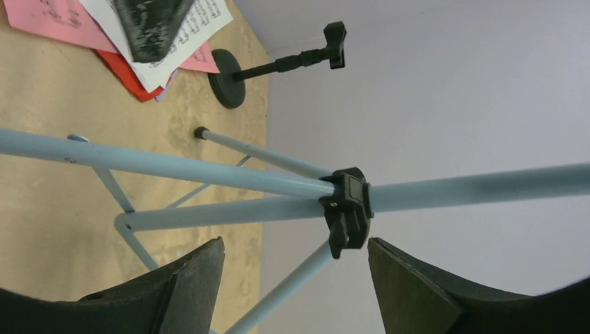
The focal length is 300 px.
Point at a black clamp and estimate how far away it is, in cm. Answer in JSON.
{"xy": [349, 213], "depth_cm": 20.3}
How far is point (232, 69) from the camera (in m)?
0.567
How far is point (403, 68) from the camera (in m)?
0.670
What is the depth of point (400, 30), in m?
0.708
